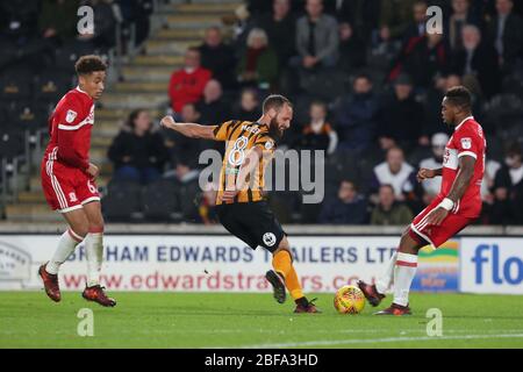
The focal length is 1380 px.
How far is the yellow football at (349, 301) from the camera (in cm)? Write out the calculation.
Edge pixels: (333, 299), (365, 299)
Actual span ≈ 31.5 cm
Span in pixels = 365 - 333 = 32 px
Depth = focal length · actual span / span in pixels = 1380 · 31.5 / 32 = 1358.4 cm
